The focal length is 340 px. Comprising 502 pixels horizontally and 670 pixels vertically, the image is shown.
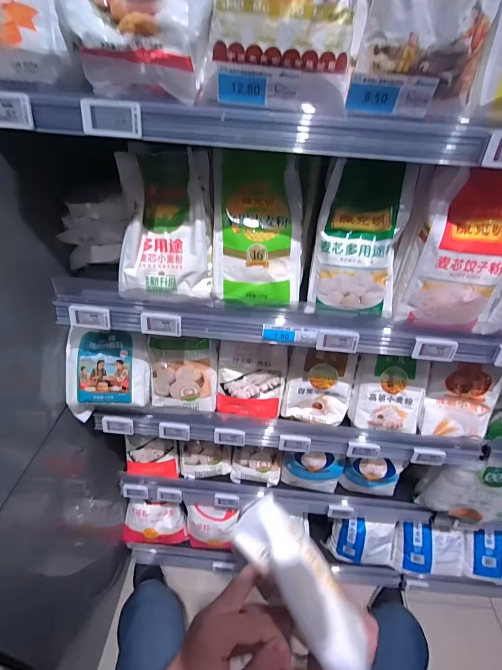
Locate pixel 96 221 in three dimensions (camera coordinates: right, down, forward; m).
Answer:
(-0.290, -0.213, 0.646)

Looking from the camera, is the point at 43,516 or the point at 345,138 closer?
the point at 345,138

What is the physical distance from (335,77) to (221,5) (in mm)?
138

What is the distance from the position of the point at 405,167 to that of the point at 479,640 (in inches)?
54.49

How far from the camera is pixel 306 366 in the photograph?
72.0 cm

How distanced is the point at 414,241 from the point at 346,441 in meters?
0.44

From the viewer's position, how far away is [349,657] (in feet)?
0.91

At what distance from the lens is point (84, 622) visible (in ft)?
3.39

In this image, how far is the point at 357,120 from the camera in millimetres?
414

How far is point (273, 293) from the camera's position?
22.37 inches

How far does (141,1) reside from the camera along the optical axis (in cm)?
36.8

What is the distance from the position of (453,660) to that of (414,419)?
0.94 meters

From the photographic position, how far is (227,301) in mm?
586

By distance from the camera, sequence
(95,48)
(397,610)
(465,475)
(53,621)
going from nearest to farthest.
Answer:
(95,48) → (397,610) → (465,475) → (53,621)

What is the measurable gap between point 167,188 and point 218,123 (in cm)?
15.4

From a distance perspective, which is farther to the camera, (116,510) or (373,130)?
(116,510)

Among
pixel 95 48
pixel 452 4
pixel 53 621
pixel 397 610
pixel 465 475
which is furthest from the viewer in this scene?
pixel 53 621

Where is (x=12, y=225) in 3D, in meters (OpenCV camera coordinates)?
(-0.508, -0.232, 0.735)

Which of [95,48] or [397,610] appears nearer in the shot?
[95,48]

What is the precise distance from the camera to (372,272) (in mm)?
540

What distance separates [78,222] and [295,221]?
40.8 cm

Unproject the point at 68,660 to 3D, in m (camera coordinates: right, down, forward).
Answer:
(-0.537, 0.956, 0.984)

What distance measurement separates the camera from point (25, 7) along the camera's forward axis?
383 millimetres
